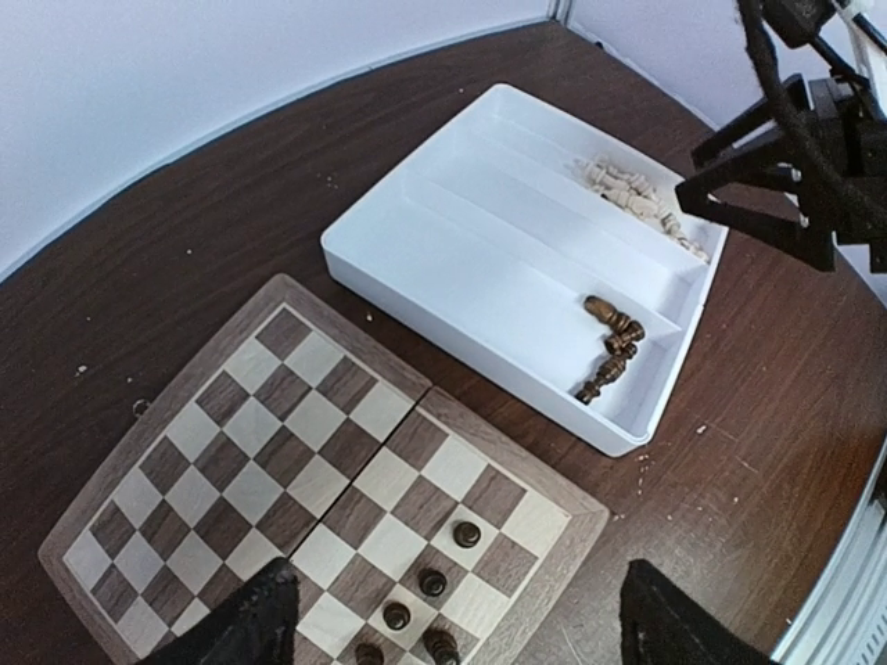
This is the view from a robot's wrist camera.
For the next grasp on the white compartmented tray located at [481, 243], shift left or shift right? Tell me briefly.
Right.

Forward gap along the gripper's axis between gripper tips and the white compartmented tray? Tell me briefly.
Close to 32.0 cm.

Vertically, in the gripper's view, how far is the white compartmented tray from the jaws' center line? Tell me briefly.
Jog 0.7 cm up.

